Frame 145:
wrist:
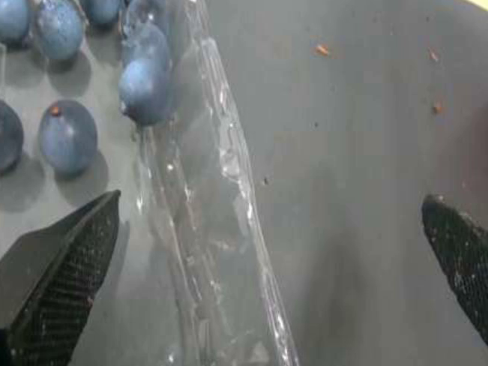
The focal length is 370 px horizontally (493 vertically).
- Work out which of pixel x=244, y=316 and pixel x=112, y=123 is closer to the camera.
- Pixel x=244, y=316 is closer.
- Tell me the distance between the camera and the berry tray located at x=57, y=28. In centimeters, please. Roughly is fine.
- It's about 15 cm away.
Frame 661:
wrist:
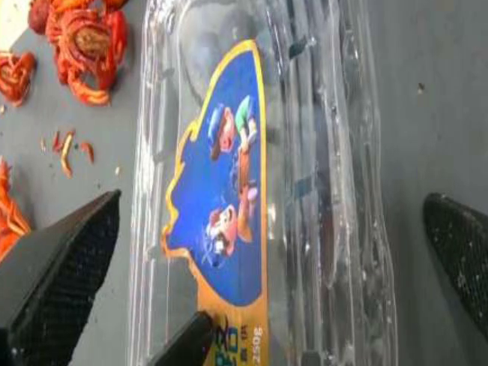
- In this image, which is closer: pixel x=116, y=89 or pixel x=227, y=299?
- pixel x=227, y=299
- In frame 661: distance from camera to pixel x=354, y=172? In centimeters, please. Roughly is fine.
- About 13 cm.
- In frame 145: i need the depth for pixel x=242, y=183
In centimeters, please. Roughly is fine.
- That's 16 cm.
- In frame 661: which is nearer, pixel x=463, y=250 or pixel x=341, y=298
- Pixel x=463, y=250 is the nearer one.
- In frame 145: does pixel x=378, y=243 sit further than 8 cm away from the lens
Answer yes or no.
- Yes
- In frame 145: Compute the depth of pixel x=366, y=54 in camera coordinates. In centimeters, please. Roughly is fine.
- Depth: 23 cm.
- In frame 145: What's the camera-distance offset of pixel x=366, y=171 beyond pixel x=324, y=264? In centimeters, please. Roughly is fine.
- 3 cm behind.
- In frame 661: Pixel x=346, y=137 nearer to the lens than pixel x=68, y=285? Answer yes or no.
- No
